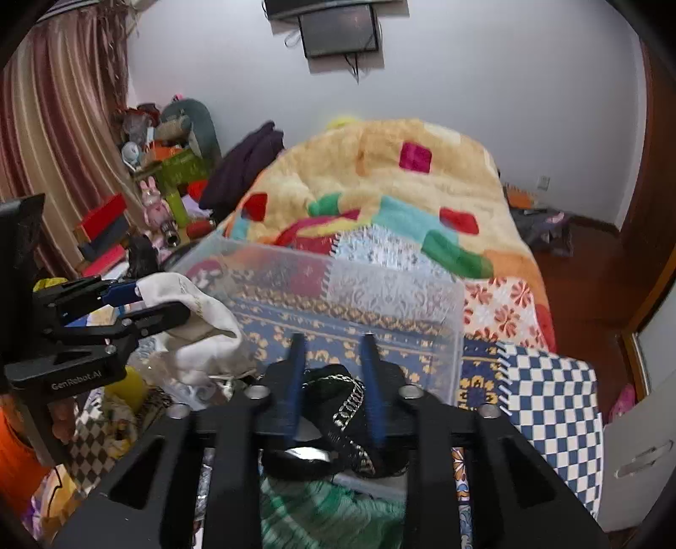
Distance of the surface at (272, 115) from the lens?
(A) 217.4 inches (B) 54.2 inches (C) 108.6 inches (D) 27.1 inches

B

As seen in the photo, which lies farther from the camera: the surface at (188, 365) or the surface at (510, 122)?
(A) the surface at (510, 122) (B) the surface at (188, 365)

A

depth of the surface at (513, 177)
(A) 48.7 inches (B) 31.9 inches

A

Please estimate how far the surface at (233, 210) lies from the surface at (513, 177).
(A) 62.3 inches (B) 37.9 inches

A

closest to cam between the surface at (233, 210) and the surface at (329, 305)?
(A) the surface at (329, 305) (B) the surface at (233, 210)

A

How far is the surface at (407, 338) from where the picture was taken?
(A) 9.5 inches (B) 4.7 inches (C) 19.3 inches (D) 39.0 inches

A

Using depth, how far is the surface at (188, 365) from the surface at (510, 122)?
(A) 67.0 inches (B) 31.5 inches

A

